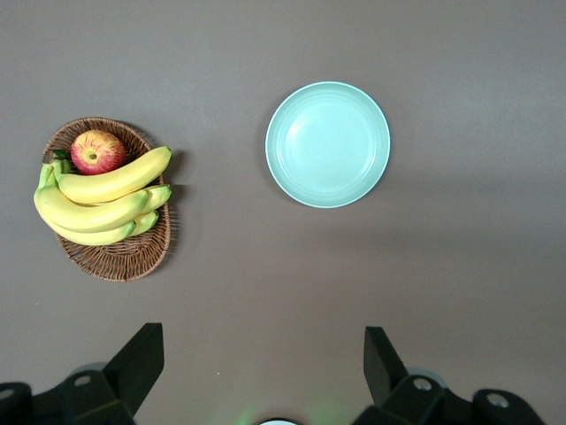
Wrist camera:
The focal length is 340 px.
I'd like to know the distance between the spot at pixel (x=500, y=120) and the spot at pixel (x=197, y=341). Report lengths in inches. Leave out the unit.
26.1
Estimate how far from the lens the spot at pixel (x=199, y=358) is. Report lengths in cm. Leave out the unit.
67.1
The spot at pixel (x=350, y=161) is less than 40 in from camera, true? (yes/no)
yes
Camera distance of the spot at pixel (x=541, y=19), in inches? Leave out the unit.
20.4
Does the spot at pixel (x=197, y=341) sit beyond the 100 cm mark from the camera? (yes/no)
no
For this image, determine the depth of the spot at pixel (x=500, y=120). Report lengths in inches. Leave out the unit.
21.8
